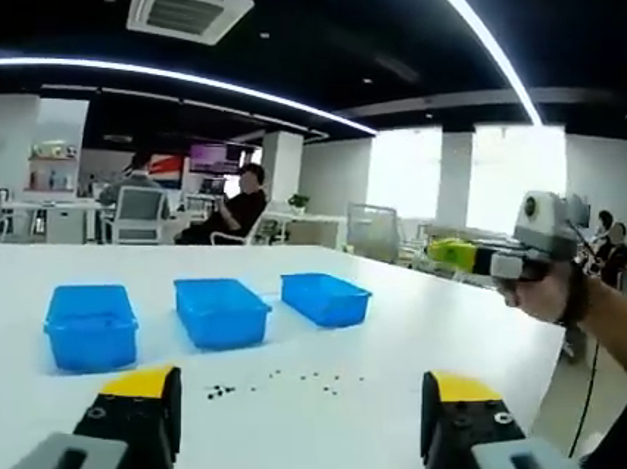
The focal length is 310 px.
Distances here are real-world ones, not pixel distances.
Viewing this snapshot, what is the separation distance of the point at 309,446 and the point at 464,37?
307.9 centimetres

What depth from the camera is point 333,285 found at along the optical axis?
657mm

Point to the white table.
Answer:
[389, 440]

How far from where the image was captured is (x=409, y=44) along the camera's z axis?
2.489 meters

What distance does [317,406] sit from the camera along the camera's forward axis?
295 millimetres

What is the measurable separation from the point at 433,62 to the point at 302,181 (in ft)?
10.727

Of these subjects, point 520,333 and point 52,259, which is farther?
point 52,259

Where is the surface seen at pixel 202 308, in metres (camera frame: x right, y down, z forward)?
(-0.189, 0.127, 0.498)

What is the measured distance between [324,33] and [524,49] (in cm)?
196.9

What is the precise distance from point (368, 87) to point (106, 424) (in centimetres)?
419.4

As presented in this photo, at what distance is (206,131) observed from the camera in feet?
15.973

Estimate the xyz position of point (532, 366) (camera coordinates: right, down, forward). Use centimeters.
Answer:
(36.2, 21.6, 38.2)

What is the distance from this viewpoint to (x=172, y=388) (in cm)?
9.3

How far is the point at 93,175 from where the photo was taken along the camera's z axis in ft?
13.250

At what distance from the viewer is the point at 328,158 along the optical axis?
5299mm

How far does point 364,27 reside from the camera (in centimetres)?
229.5

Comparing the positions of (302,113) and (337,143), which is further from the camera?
(337,143)

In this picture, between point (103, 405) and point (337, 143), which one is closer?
point (103, 405)
